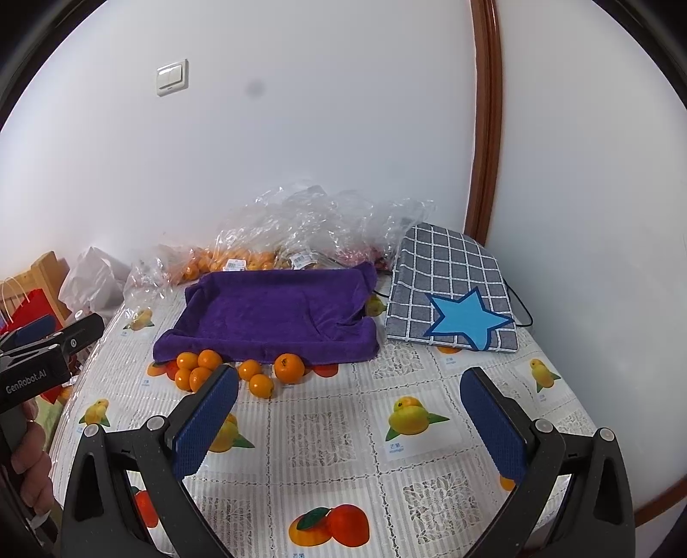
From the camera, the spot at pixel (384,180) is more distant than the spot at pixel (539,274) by 15 cm.
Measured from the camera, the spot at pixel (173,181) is 54 cm away.
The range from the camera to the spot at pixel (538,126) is 39 cm.
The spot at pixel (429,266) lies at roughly 53 cm from the camera.
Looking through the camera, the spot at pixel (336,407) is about 32 cm away.
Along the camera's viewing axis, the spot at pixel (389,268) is 55 cm out.
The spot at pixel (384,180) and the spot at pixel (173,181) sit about 56 cm from each other.
